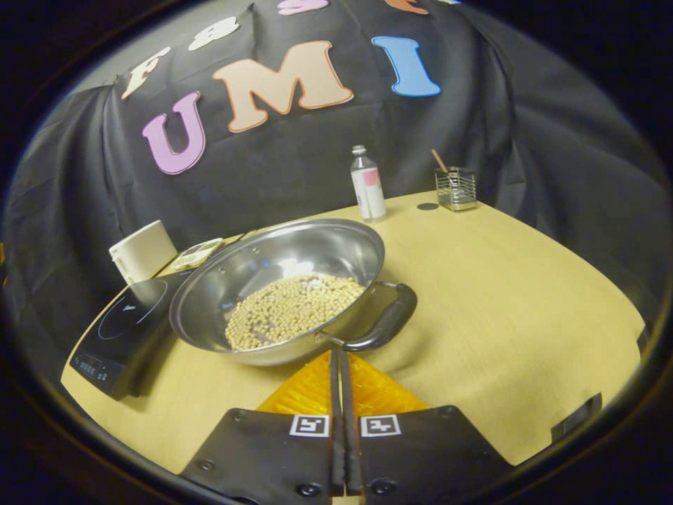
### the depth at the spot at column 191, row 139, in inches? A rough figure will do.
The depth is 21in.

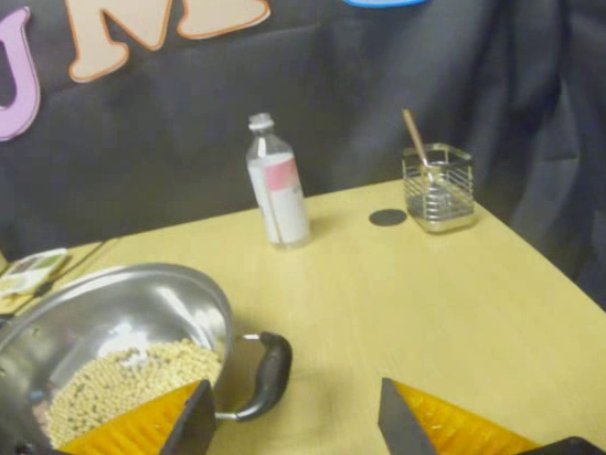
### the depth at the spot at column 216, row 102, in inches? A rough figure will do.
The depth is 22in.

